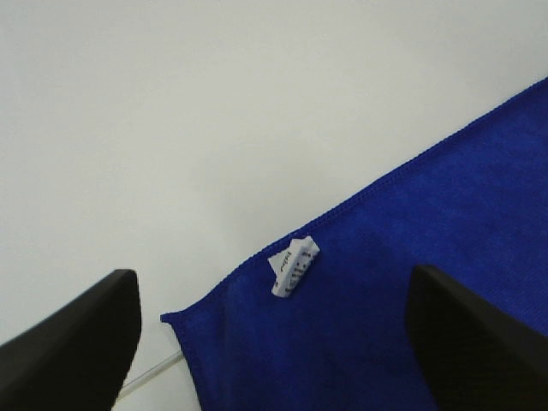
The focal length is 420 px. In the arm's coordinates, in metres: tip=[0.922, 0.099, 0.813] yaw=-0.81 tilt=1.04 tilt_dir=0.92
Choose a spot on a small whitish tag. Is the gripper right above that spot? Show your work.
Small whitish tag: at (289, 265)
Spot straight below the gripper: (317, 373)
Error right in the picture: about -0.010 m
Error up in the picture: about 0.052 m
Picture right, in the arm's axes = (cos(yaw), sin(yaw)) = (cos(-0.81), sin(-0.81)) = (0.689, -0.724)
Picture up, in the arm's axes = (-sin(yaw), cos(yaw)) = (0.724, 0.689)
Move = error right * picture right + error up * picture up = -0.010 * (0.689, -0.724) + 0.052 * (0.724, 0.689) = (0.031, 0.043) m
Target = tip + move = (0.922, 0.099) + (0.031, 0.043) = (0.953, 0.142) m
Length of the move = sqrt(0.031^2 + 0.043^2) = 0.053 m
Lined up (within 0.02 m)? 0.053 >= 0.02, so no
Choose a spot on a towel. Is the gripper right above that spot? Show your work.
Towel: at (463, 209)
Spot straight below the gripper: (317, 373)
Error right in the picture: about 0.080 m
Error up in the picture: about 0.073 m
Picture right, in the arm's axes = (cos(yaw), sin(yaw)) = (cos(-0.81), sin(-0.81)) = (0.689, -0.724)
Picture up, in the arm's axes = (-sin(yaw), cos(yaw)) = (0.724, 0.689)
Move = error right * picture right + error up * picture up = 0.080 * (0.689, -0.724) + 0.073 * (0.724, 0.689) = (0.108, -0.008) m
Target = tip + move = (0.922, 0.099) + (0.108, -0.008) = (1.030, 0.091) m
Length of the move = sqrt(0.108^2 + (-0.008)^2) = 0.108 m
Lined up (within 0.02 m)? 0.108 >= 0.02, so no
